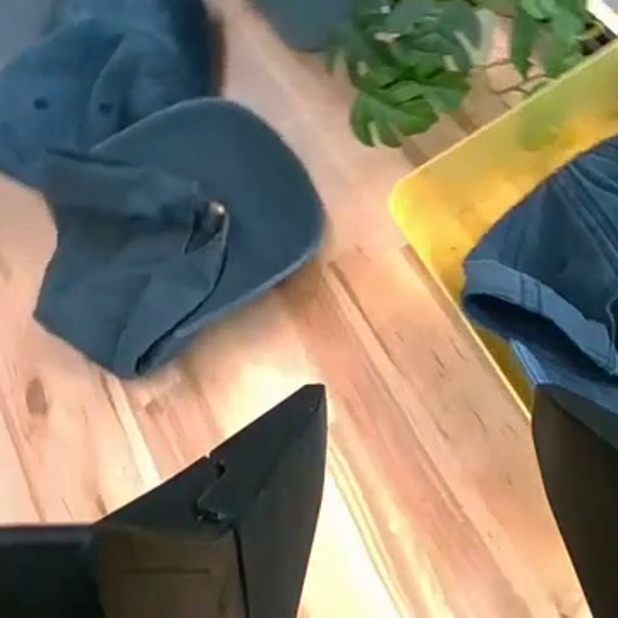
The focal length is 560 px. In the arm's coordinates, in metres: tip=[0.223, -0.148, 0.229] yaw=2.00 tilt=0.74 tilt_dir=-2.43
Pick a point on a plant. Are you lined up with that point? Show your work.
Plant: at (426, 62)
Where the gripper would land if lowered straight down: (503, 477)
Gap right in the image ≈ -0.025 m
Gap up in the image ≈ 0.232 m
Image right, in the arm's axes = (cos(yaw), sin(yaw)) = (cos(2.00), sin(2.00)) = (-0.416, 0.909)
Image up, in the arm's axes = (-sin(yaw), cos(yaw)) = (-0.909, -0.416)
Move = gap right · image right + gap up · image up = -0.025 · (-0.416, 0.909) + 0.232 · (-0.909, -0.416) = (-0.200, -0.119) m
New position = tip + move = (0.223, -0.148) + (-0.200, -0.119) = (0.023, -0.267) m
Length of the move = √((-0.200)² + (-0.119)²) = 0.233 m
Lined up (within 0.02 m)? 0.233 ≥ 0.02, so no
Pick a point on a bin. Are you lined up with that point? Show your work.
Bin: at (510, 182)
Where the gripper would land if lowered straight down: (503, 477)
Gap right in the image ≈ 0.018 m
Gap up in the image ≈ 0.191 m
Image right, in the arm's axes = (cos(yaw), sin(yaw)) = (cos(2.00), sin(2.00)) = (-0.416, 0.909)
Image up, in the arm's axes = (-sin(yaw), cos(yaw)) = (-0.909, -0.416)
Move = gap right · image right + gap up · image up = 0.018 · (-0.416, 0.909) + 0.191 · (-0.909, -0.416) = (-0.181, -0.063) m
New position = tip + move = (0.223, -0.148) + (-0.181, -0.063) = (0.042, -0.211) m
Length of the move = √((-0.181)² + (-0.063)²) = 0.192 m
Lined up (within 0.02 m)? 0.192 ≥ 0.02, so no
